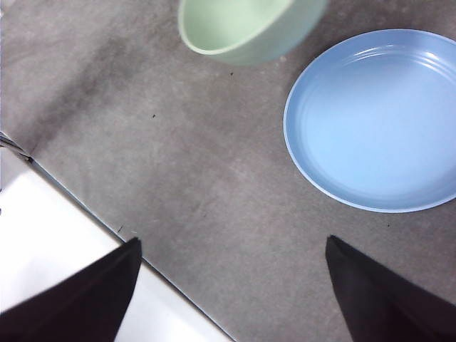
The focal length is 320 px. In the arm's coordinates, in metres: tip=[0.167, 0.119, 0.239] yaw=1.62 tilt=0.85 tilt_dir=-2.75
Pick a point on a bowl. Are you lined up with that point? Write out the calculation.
Bowl: at (245, 28)
Spot straight below the gripper: (313, 288)
Gap right in the picture: about -0.036 m
Gap up in the picture: about 0.262 m
Picture right, in the arm's axes = (cos(yaw), sin(yaw)) = (cos(1.62), sin(1.62)) = (-0.049, 0.999)
Picture up, in the arm's axes = (-sin(yaw), cos(yaw)) = (-0.999, -0.049)
Move = gap right * picture right + gap up * picture up = -0.036 * (-0.049, 0.999) + 0.262 * (-0.999, -0.049) = (-0.260, -0.049) m
Goal = tip + move = (0.167, 0.119) + (-0.260, -0.049) = (-0.093, 0.070) m
Distance to move = sqrt((-0.260)^2 + (-0.049)^2) = 0.265 m
Lined up (within 0.02 m)? 0.265 >= 0.02, so no
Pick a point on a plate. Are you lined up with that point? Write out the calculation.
Plate: at (377, 120)
Spot straight below the gripper: (313, 288)
Gap right in the picture: about 0.084 m
Gap up in the picture: about 0.166 m
Picture right, in the arm's axes = (cos(yaw), sin(yaw)) = (cos(1.62), sin(1.62)) = (-0.049, 0.999)
Picture up, in the arm's axes = (-sin(yaw), cos(yaw)) = (-0.999, -0.049)
Move = gap right * picture right + gap up * picture up = 0.084 * (-0.049, 0.999) + 0.166 * (-0.999, -0.049) = (-0.170, 0.076) m
Goal = tip + move = (0.167, 0.119) + (-0.170, 0.076) = (-0.003, 0.195) m
Distance to move = sqrt((-0.170)^2 + 0.076^2) = 0.186 m
Lined up (within 0.02 m)? 0.186 >= 0.02, so no
